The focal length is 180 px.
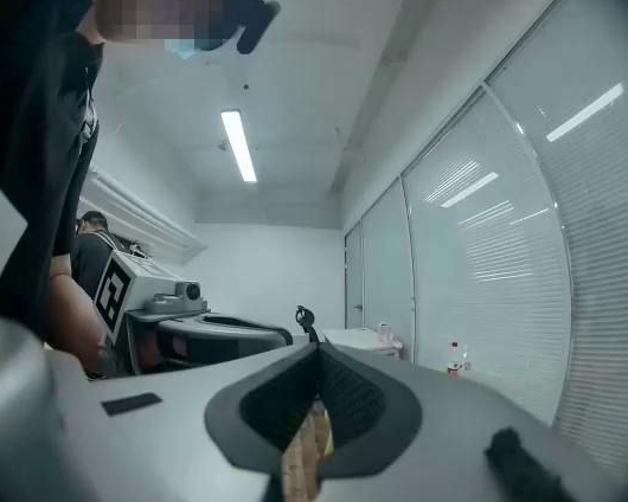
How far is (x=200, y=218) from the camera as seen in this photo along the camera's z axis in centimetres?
346.3

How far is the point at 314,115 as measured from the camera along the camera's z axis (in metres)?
2.123

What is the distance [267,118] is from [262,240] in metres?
2.134

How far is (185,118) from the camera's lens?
1887 millimetres

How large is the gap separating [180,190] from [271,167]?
1754 millimetres

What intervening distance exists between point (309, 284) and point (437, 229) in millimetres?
2511

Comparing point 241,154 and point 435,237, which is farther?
point 241,154

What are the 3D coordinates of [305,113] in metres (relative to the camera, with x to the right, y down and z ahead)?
(-0.125, -1.862, 2.082)

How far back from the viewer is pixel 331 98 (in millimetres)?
1867

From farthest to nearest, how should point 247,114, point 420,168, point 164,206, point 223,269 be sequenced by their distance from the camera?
1. point 223,269
2. point 164,206
3. point 247,114
4. point 420,168

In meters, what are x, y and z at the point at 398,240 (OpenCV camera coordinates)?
(0.851, -0.105, 1.697)

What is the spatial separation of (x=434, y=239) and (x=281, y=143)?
257.7 centimetres

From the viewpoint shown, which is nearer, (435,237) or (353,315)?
(435,237)

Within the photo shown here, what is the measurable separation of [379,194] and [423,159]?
0.802 m

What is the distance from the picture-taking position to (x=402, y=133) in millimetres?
1563

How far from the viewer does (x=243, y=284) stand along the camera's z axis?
320.7 centimetres

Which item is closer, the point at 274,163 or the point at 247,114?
the point at 247,114

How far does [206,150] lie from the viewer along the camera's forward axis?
2.524m

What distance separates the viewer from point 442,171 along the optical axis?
1100 mm

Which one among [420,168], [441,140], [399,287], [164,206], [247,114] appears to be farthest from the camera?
[164,206]

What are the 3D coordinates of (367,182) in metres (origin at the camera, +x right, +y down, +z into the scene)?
(0.783, -1.000, 2.468)

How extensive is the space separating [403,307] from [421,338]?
1.101 feet

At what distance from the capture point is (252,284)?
10.589ft
